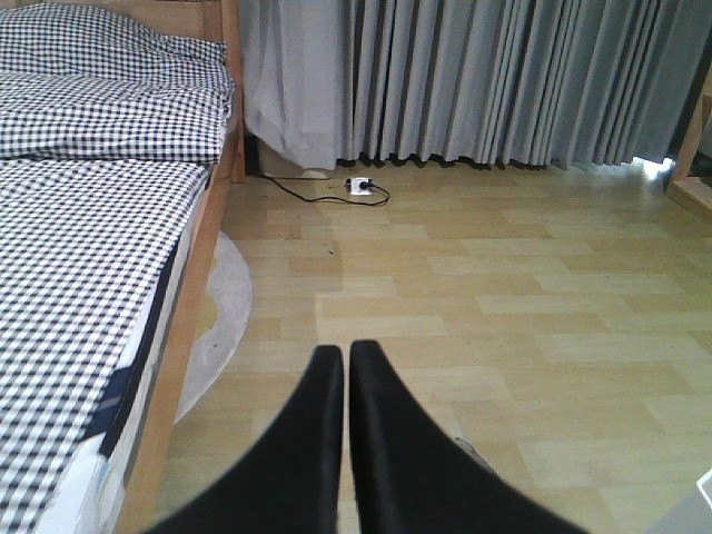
- the point at (444, 23) camera depth (meters): 2.41
- nearer item, the point at (692, 69) vs the point at (562, 503): point at (562, 503)
- the point at (431, 286) z-depth (meters): 1.84
